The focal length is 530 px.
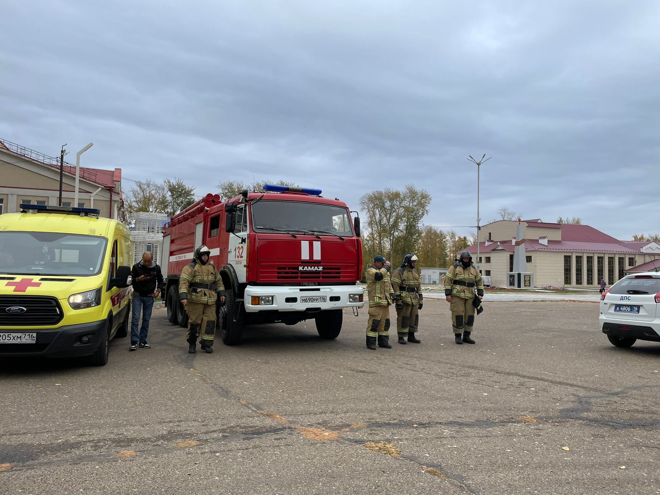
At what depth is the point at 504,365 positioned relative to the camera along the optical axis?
27.6 feet

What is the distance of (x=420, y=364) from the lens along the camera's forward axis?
8.34m

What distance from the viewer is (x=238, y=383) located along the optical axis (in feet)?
22.3

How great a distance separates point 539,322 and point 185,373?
11656 millimetres

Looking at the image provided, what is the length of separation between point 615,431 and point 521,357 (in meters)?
4.32

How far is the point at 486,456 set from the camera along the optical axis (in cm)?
420

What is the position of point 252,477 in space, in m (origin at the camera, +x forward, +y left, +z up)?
(3.73, 0.54, -1.61)

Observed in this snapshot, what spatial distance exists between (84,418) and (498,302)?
976 inches

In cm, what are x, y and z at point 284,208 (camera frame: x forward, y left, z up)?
(969, 83, 72)

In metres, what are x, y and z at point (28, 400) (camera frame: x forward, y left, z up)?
(5.81, 3.29, -1.67)

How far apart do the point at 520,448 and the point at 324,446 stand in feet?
5.35

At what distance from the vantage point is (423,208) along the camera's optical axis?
6675 cm

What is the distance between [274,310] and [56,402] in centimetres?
386

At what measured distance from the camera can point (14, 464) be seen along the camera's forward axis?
3926 mm

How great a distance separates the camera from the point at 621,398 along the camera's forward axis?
20.6 feet

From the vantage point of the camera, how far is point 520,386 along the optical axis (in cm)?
681

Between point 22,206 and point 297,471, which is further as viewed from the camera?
point 22,206

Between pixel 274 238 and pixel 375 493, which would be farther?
pixel 274 238

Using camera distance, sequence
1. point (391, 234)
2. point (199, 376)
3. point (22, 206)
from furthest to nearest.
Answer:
point (391, 234) > point (22, 206) > point (199, 376)

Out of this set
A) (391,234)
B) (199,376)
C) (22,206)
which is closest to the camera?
(199,376)

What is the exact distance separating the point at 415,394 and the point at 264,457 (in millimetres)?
2621

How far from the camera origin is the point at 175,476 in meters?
3.73
